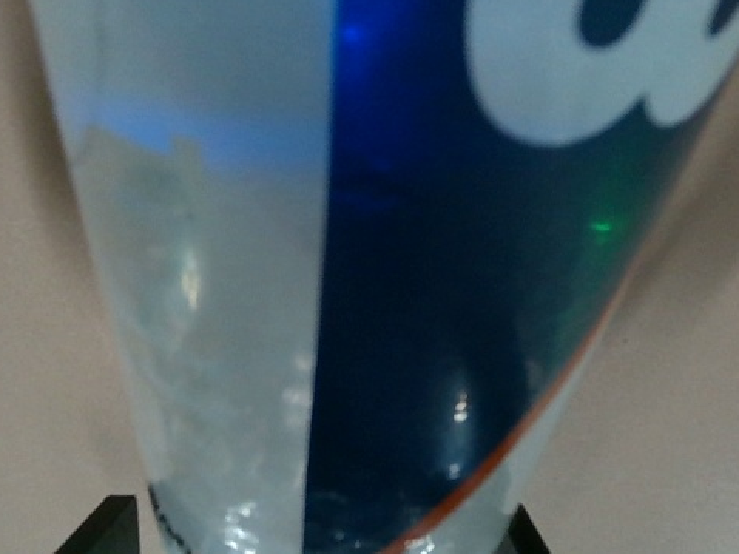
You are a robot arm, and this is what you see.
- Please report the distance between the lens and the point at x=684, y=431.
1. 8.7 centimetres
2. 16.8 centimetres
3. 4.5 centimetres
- 2
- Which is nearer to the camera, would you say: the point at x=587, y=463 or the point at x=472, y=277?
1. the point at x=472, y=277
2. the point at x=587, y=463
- 1
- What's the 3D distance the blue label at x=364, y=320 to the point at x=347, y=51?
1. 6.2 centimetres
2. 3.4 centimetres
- 2
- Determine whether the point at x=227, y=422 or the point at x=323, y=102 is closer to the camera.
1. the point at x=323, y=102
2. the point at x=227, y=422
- 1
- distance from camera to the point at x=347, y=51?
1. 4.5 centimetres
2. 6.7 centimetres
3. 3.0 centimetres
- 2
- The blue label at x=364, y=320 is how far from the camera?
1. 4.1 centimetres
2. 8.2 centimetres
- 2
